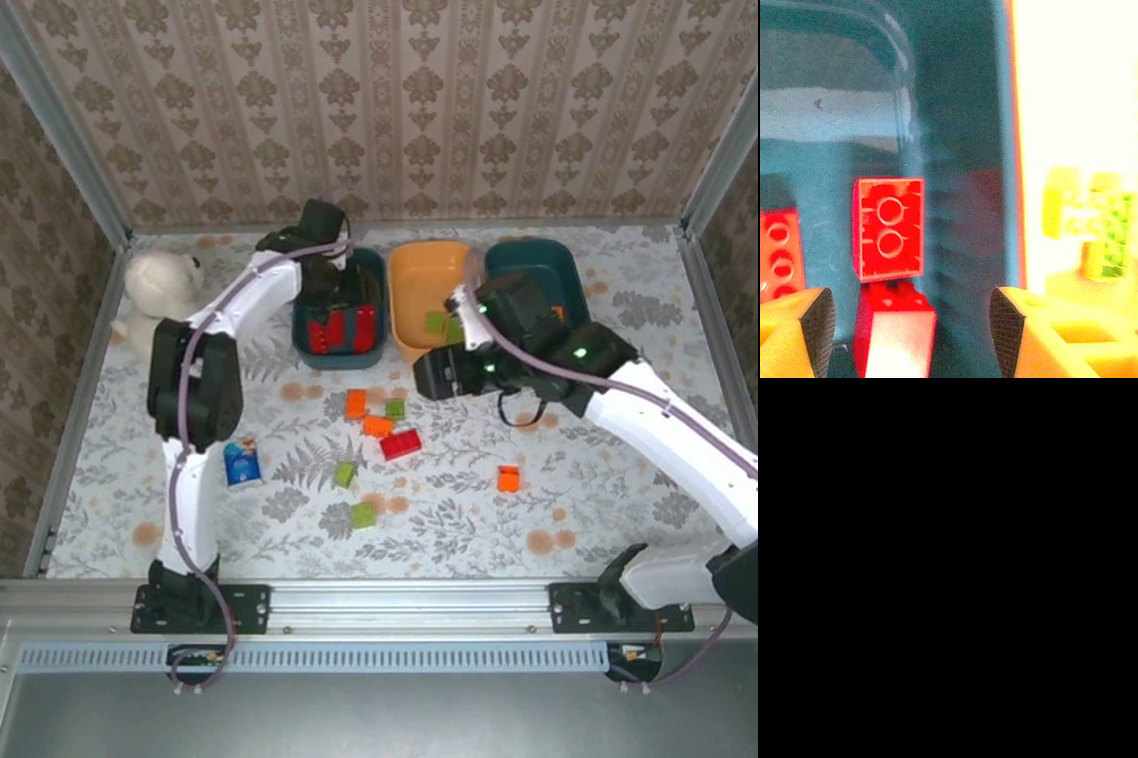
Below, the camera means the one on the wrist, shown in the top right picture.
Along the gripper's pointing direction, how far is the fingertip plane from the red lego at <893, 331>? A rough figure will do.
About 0.03 metres
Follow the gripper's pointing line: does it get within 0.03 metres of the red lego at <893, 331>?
No
